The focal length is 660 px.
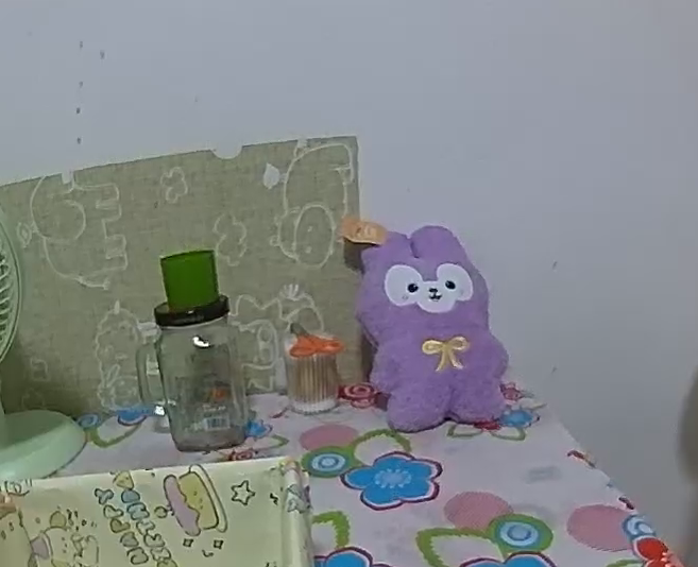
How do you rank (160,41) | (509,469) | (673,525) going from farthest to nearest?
(673,525) > (160,41) > (509,469)

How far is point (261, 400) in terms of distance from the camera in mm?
732

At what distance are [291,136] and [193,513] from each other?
0.455 m

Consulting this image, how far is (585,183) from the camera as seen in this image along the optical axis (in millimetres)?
761

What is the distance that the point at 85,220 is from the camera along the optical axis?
70.1 cm

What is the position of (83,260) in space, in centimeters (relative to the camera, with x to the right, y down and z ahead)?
(-30.1, -3.4, 70.9)

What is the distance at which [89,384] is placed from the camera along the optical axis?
73.7cm

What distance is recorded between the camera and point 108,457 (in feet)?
2.031

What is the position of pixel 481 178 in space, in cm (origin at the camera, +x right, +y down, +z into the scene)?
(15.3, -12.4, 74.6)

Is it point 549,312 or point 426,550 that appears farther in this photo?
point 549,312

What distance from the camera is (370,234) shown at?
0.722 m

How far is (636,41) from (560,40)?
0.109 meters

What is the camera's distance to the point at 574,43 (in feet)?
2.377

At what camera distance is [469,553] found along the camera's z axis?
1.384 feet

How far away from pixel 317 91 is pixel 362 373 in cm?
33.2

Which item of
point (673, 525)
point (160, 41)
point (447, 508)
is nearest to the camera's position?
point (447, 508)

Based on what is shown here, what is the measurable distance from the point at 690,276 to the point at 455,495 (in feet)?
1.693

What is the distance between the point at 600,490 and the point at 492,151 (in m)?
0.408

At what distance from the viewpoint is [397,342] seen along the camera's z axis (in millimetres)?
644

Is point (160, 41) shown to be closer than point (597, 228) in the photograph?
Yes

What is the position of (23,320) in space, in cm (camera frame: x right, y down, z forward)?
(-38.4, 3.1, 71.1)

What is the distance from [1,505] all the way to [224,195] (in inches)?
17.36

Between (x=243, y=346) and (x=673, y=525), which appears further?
(x=673, y=525)
